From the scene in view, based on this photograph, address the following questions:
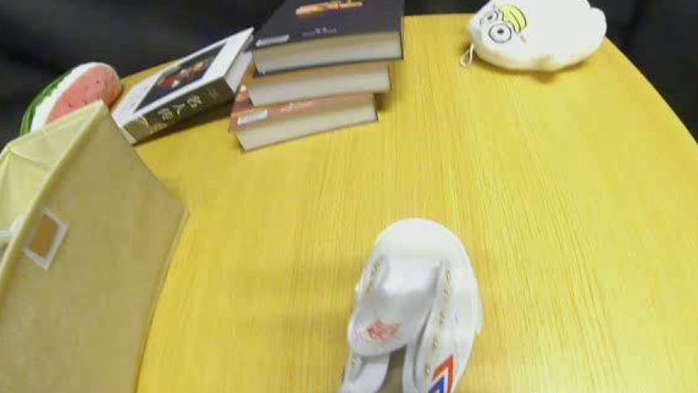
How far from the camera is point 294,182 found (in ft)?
1.351

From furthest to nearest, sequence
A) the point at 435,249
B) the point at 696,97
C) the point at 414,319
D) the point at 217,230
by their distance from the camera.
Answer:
the point at 696,97 → the point at 217,230 → the point at 435,249 → the point at 414,319

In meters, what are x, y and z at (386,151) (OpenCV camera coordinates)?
(0.037, -0.054, 0.415)

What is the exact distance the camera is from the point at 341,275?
32.1 cm

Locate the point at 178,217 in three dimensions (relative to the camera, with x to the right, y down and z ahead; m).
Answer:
(-0.179, 0.019, 0.393)

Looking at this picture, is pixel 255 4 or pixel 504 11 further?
pixel 255 4

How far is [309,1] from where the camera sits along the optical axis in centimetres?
49.5

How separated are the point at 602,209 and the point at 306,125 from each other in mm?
326

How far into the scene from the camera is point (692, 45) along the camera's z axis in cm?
60.2

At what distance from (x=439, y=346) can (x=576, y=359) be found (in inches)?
4.31

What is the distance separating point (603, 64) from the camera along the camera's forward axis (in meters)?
0.474

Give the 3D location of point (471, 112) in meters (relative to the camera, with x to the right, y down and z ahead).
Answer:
(0.135, -0.113, 0.435)

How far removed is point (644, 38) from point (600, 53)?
0.467 metres

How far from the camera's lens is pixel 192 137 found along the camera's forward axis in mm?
523

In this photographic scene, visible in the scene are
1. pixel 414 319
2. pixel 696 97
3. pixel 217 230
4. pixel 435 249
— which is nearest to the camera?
pixel 414 319

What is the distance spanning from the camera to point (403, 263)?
25.2 cm

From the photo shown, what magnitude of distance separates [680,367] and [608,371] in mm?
63

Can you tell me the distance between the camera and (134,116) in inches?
20.01

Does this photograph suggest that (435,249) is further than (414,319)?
Yes

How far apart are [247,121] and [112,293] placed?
25.3 cm

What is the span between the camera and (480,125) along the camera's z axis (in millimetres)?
418
